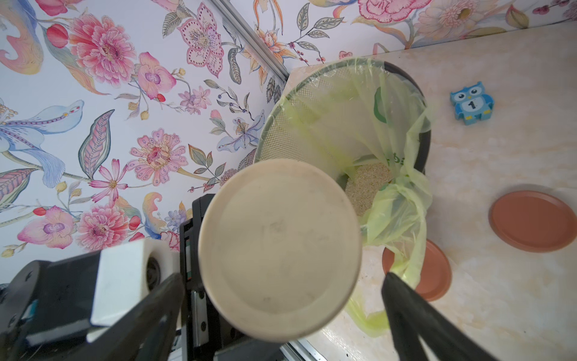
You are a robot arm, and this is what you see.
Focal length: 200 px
Distance of the point at (522, 336) from the lens? No need to be exact. -> 28 centimeters
Distance of the point at (386, 174) from the lens? No need to be exact. -> 43 centimeters
Distance of the point at (111, 172) from the lens? No need to be exact. -> 52 centimeters
